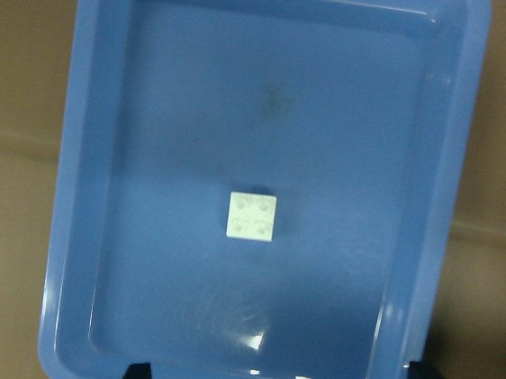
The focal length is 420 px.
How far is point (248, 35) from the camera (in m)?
0.323
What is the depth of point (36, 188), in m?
0.337
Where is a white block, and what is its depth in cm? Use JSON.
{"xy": [251, 211], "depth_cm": 31.3}
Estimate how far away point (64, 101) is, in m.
0.332
